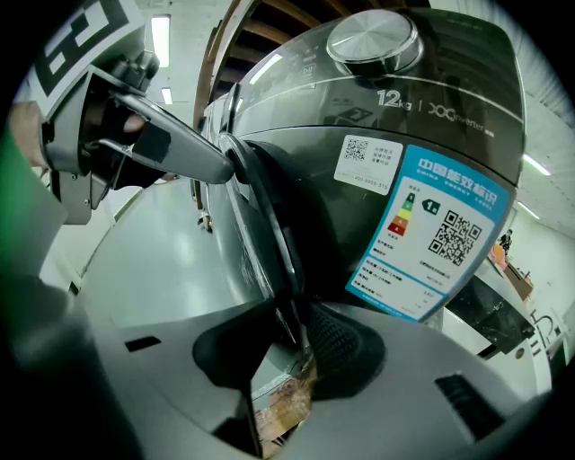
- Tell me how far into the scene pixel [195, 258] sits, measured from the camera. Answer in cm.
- About 100.1 cm from the camera.
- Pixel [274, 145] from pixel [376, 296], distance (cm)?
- roughly 17.3 cm
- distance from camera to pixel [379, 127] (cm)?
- Pixel [379, 127] sits about 6.0 cm away.
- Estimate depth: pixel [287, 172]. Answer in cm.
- Close to 12.8 cm.
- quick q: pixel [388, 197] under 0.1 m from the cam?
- yes
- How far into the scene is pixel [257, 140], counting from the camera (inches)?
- Maybe 6.3 in.
